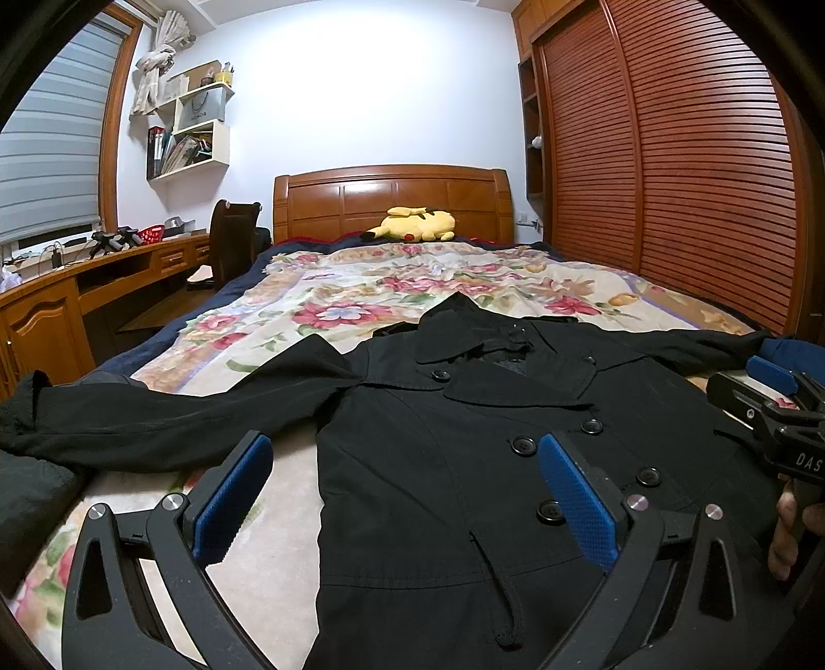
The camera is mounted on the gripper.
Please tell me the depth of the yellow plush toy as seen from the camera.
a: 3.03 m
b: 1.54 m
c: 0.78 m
b: 1.54 m
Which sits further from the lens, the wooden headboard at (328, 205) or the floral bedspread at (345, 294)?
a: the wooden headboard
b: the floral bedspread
a: the wooden headboard
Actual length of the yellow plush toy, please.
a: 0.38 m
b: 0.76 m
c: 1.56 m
a: 0.38 m
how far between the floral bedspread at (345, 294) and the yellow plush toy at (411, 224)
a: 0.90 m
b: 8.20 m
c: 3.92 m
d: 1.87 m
a: 0.90 m
